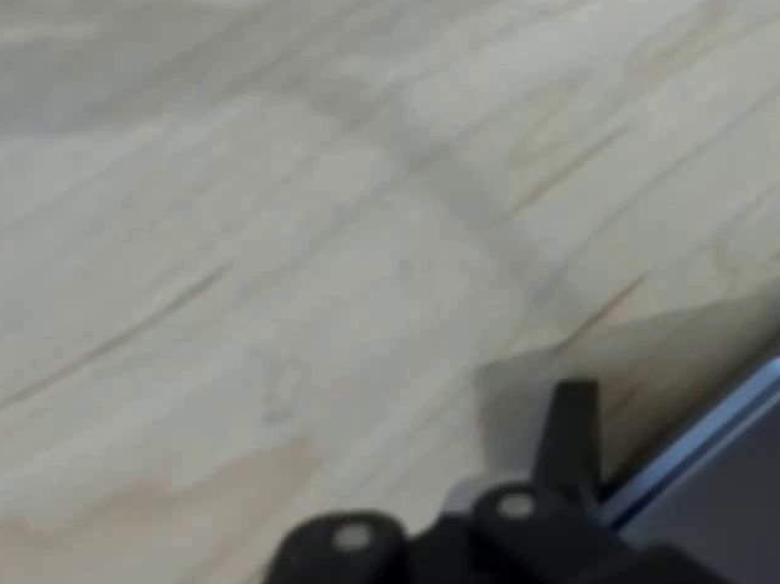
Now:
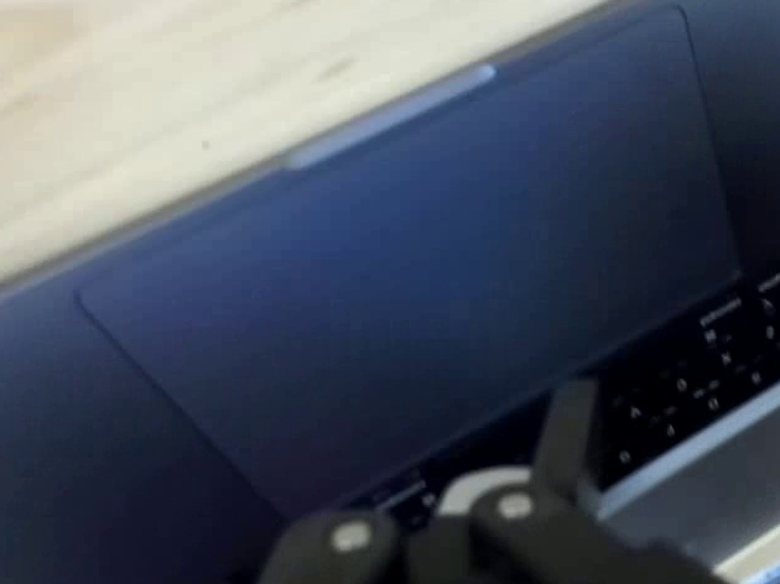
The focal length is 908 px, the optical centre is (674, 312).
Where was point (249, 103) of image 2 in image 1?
hidden
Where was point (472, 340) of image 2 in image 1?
out of view
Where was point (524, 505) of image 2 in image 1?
on the gripper
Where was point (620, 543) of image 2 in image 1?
on the gripper
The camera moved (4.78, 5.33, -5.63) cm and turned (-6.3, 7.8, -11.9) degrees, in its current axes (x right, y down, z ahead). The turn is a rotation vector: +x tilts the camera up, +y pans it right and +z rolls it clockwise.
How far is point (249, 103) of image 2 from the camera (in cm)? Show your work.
Same point in image 1: hidden, so can't triangulate
Depth by eye ≈ 21.6 cm
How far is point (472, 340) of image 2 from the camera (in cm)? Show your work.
Same point in image 1: out of view, so can't triangulate
Depth by eye ≈ 27.0 cm
